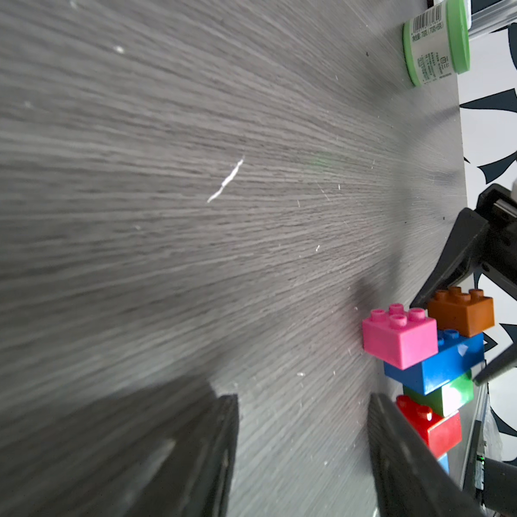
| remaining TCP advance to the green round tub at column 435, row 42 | 27 cm |
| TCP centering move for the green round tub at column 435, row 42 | Right: 14 cm / up: 13 cm |
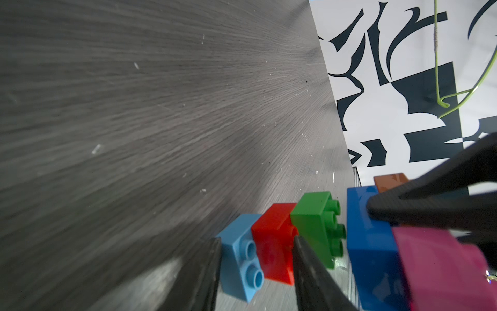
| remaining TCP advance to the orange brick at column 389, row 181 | 3 cm |
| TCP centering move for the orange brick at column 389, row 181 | Right: 9 cm / up: 2 cm |
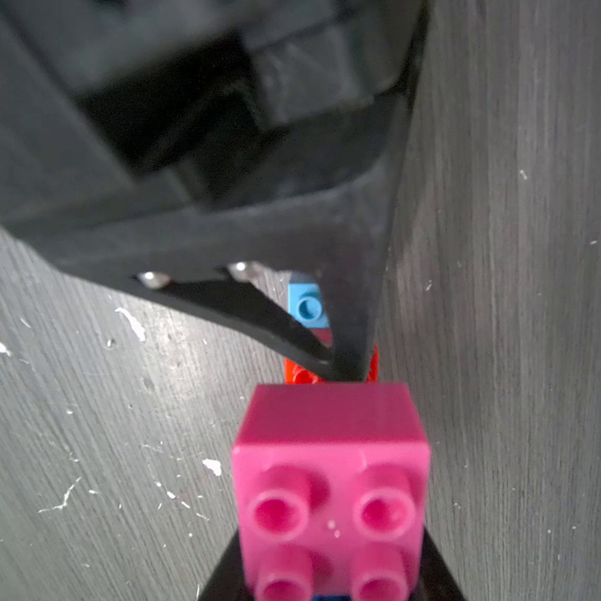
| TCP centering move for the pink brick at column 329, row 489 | Left: 0 cm / up: 4 cm |
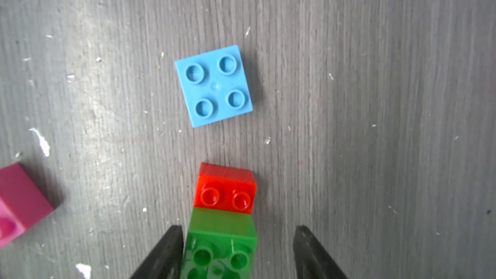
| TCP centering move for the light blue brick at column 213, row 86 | Left: 2 cm / up: 5 cm |
